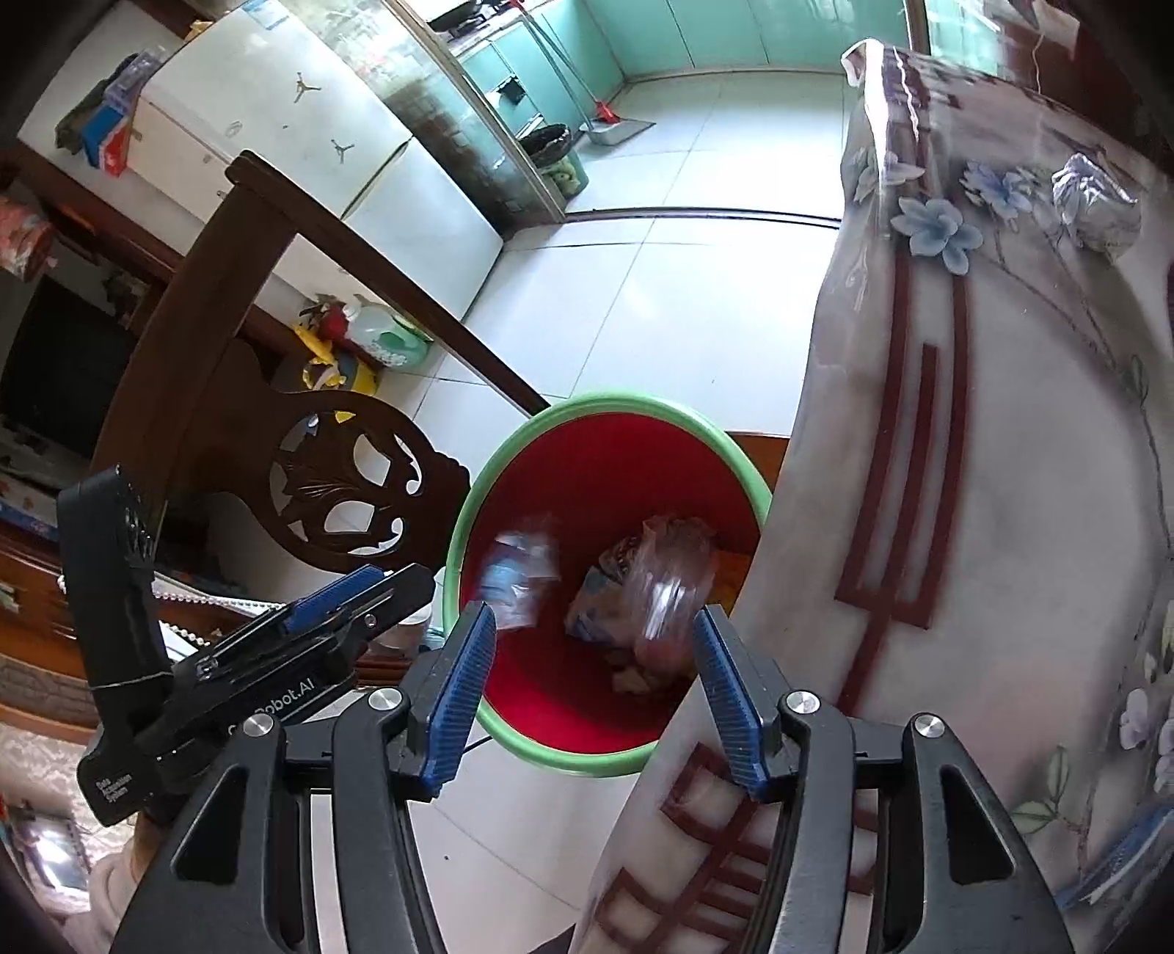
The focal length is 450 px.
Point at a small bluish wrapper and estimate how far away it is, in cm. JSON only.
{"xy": [521, 573], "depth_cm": 38.1}
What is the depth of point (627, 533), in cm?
44.5
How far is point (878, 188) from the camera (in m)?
0.18
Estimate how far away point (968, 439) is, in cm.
13.6
